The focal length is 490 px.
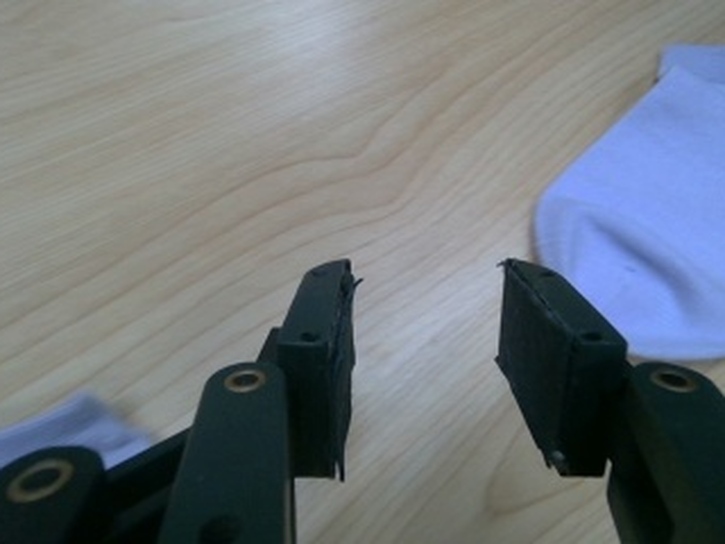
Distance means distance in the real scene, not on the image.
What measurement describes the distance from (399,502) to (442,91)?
6.14 inches

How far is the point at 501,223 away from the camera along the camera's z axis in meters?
0.174

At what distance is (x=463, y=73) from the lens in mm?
208

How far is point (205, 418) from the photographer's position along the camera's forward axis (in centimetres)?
6.3

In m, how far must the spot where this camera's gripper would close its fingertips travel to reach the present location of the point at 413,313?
0.044

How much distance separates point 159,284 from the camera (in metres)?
0.159

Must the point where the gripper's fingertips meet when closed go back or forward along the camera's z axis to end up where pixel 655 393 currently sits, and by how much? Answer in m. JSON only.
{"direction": "back", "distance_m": 0.048}

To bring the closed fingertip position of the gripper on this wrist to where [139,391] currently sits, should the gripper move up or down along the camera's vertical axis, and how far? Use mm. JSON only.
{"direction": "down", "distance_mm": 27}

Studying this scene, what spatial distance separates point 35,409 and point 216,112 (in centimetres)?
12.0

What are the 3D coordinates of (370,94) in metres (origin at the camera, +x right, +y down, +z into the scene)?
(0.003, -0.073, 0.201)

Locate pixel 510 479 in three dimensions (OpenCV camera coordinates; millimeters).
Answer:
(41, 57, 134)

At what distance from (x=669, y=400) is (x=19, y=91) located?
23.6cm

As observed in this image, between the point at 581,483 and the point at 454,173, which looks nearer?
the point at 581,483

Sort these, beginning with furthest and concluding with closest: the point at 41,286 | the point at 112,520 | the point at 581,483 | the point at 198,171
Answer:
the point at 198,171
the point at 41,286
the point at 581,483
the point at 112,520

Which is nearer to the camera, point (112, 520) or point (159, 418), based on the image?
point (112, 520)

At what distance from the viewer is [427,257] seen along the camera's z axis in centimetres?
16.6

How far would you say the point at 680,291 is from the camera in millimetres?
159

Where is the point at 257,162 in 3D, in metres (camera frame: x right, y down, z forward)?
(-0.039, -0.041, 0.183)

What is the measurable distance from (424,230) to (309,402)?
0.347ft

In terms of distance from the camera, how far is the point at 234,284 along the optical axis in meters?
0.160

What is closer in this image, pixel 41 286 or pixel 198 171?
pixel 41 286

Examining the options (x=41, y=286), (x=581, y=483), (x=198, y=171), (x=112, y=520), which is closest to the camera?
(x=112, y=520)

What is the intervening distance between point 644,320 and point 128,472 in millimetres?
150

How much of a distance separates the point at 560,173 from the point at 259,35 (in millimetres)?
141

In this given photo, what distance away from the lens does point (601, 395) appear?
7.3 cm

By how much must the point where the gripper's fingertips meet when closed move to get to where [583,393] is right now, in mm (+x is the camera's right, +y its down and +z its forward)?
(21, 11, -40)

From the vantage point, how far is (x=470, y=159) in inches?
7.35
